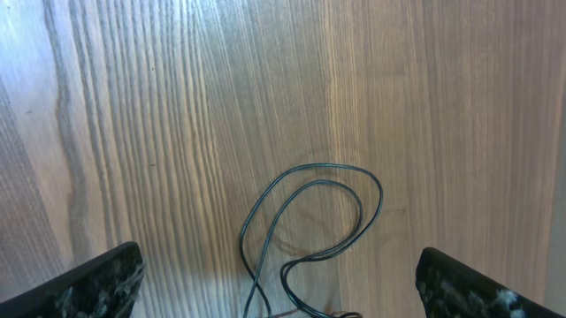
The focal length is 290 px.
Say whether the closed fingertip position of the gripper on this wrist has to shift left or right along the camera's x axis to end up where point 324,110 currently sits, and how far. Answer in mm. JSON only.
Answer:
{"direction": "right", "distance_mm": 44}

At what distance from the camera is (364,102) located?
1.044 ft

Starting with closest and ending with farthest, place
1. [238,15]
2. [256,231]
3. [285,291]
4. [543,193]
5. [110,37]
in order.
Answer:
[110,37] < [238,15] < [256,231] < [285,291] < [543,193]

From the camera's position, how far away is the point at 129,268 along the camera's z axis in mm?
88

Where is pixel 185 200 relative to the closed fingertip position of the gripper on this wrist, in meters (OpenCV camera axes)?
(-0.094, 0.006, 0.181)

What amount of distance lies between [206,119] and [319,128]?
0.384 feet

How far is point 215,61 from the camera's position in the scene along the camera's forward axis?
0.263 m

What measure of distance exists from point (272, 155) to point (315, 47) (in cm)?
11.8

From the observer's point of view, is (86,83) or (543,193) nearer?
(86,83)

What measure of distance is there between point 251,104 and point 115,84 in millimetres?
119

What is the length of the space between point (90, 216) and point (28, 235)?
4.8cm

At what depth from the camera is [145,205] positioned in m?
0.266

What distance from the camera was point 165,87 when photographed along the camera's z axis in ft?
0.835

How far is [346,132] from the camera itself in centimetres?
31.7

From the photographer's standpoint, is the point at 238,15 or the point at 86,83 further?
the point at 238,15

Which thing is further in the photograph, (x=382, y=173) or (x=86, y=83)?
(x=382, y=173)

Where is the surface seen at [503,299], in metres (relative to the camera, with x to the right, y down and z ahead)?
(0.048, 0.030, 0.062)

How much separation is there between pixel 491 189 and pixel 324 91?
296 mm

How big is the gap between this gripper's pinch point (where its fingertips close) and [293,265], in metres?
0.246

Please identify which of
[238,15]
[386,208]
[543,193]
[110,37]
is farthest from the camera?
[543,193]

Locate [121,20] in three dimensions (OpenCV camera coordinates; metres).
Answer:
(-0.134, -0.115, 0.236)

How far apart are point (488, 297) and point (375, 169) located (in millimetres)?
280

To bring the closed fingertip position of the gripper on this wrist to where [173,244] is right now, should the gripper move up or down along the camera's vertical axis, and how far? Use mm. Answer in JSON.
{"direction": "down", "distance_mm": 49}

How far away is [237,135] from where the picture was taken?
0.923 ft

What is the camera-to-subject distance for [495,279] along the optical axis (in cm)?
44.1

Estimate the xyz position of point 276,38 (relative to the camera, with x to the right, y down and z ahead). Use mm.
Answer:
(-7, -117, 276)

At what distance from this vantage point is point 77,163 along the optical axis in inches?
9.60
